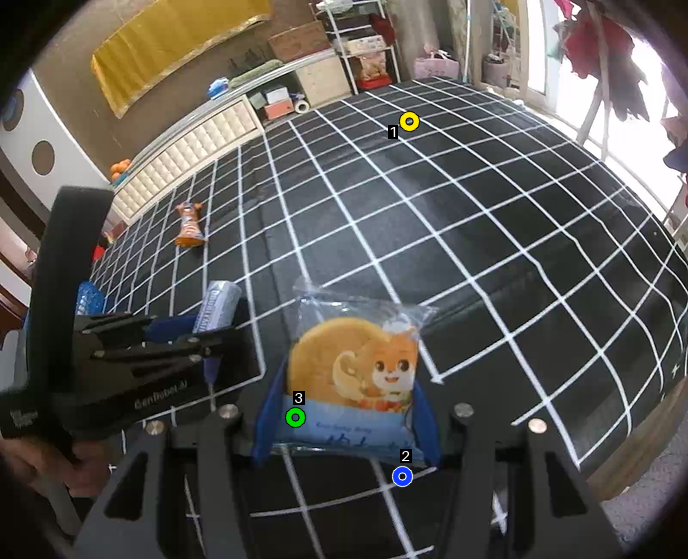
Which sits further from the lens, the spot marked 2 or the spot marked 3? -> Farther: the spot marked 2
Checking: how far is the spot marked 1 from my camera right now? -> Looks like 30 centimeters.
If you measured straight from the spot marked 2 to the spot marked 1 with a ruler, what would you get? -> Around 39 centimeters, point to point.
